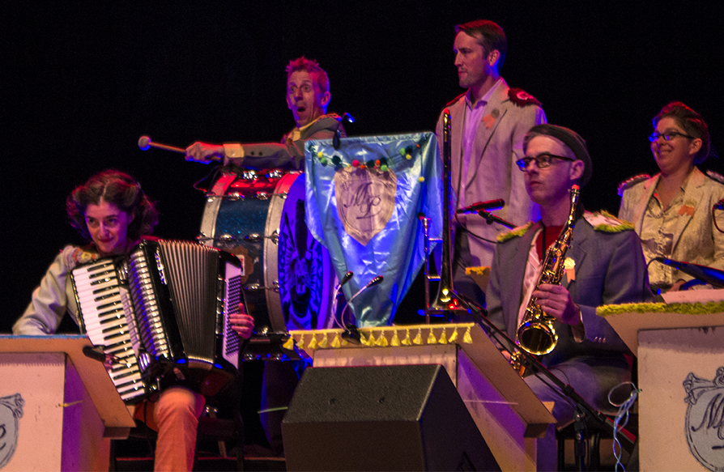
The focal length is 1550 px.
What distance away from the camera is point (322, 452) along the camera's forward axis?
340 cm

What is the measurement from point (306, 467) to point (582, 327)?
2105 mm

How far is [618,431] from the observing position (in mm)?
4293

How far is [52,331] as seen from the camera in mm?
7016

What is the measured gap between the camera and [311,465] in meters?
3.42

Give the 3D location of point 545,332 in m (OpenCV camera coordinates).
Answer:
(0.63, 0.33, 5.36)

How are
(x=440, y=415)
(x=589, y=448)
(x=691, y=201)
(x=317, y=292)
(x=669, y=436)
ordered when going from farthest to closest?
1. (x=317, y=292)
2. (x=691, y=201)
3. (x=589, y=448)
4. (x=669, y=436)
5. (x=440, y=415)

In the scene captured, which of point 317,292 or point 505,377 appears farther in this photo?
point 317,292

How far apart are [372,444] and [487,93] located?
5.04 metres

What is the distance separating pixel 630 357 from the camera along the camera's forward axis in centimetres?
574

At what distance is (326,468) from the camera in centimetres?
341

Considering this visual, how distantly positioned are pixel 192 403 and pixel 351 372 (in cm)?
238

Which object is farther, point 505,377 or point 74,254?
point 74,254

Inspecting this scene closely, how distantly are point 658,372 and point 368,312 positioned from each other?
140 inches

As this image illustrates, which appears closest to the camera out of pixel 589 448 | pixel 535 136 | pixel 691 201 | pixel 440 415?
pixel 440 415

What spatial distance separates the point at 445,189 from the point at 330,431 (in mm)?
2314

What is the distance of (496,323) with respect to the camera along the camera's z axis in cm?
618

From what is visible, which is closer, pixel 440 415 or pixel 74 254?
pixel 440 415

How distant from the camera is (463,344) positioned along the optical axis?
4836mm

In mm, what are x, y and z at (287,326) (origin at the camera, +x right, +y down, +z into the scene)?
(-389, 471, 8070)

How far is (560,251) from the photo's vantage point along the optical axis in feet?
18.6

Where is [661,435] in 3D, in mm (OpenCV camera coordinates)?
(783, 521, 4062)

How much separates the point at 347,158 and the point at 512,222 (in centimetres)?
91
